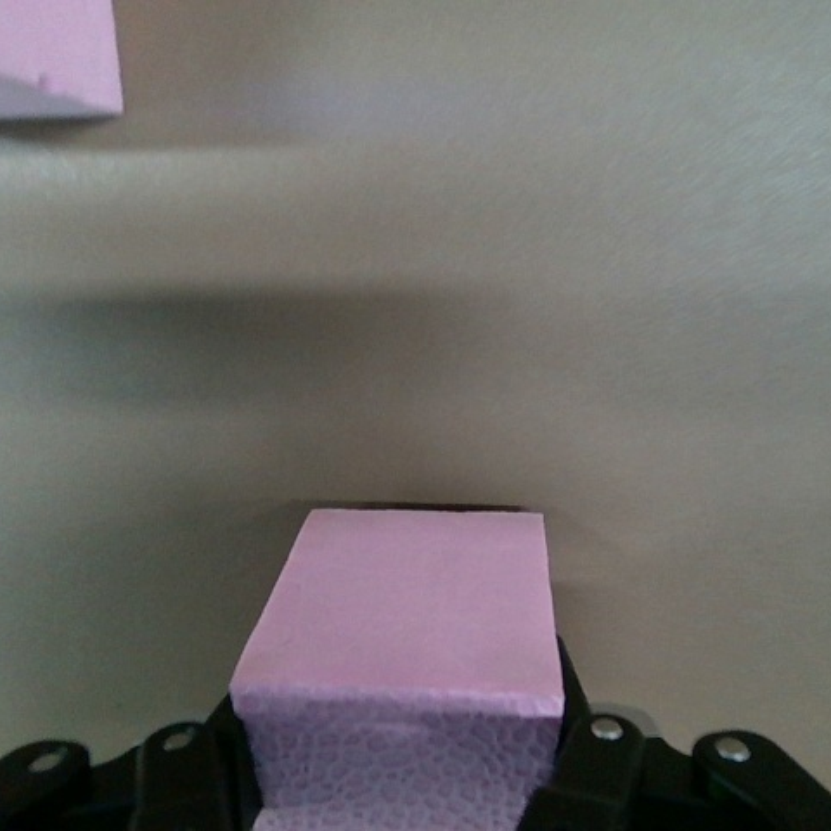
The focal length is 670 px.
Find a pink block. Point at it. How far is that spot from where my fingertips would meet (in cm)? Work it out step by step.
Where the fingertips would meet: at (415, 662), depth ≈ 16.4 cm
Pink block: at (399, 679), depth ≈ 11.1 cm
Forward = object depth - fingertip depth = 11.1 - 16.4 = -5.3 cm
Right of the fingertips ≈ 0.1 cm
Down from the fingertips ≈ -1.6 cm
Total distance = sqrt(forward^2 + right^2 + down^2) = sqrt((-5.3)^2 + 0.1^2 + (-1.6)^2) = 5.5 cm
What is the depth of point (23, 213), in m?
0.18
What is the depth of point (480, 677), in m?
0.11
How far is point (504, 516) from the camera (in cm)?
16.6
